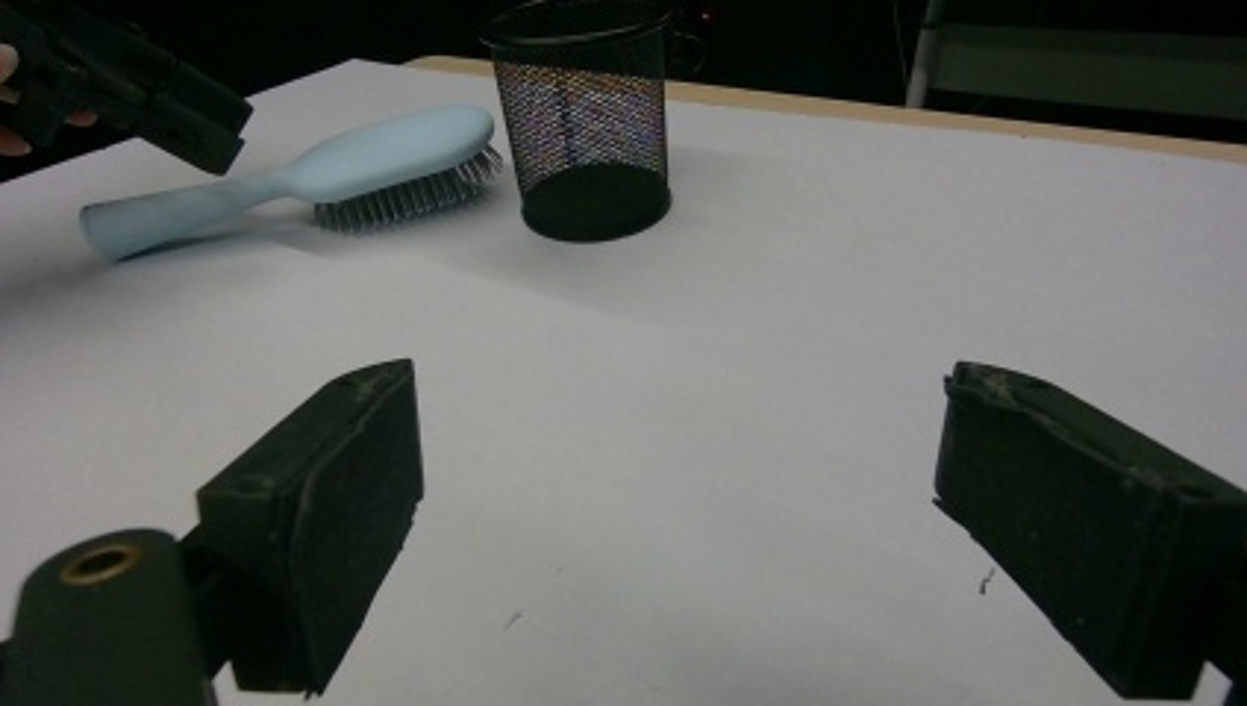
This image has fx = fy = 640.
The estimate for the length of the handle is 8.9 cm.
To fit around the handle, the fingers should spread 2.7 cm.
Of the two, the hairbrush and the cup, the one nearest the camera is the cup.
